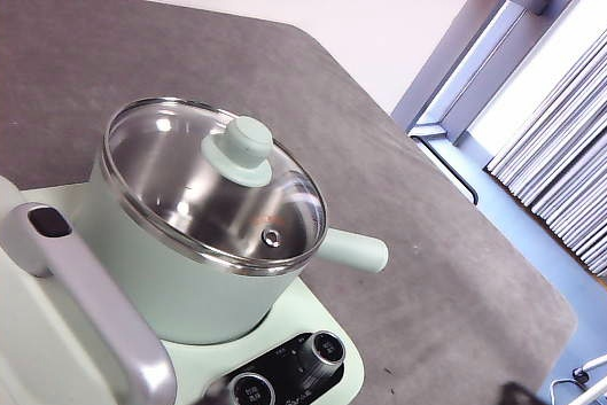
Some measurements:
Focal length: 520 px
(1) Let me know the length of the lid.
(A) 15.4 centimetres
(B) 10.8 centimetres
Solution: (A) 15.4 centimetres
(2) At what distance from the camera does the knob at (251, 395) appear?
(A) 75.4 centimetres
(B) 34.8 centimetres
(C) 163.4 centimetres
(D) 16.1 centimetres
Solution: (B) 34.8 centimetres
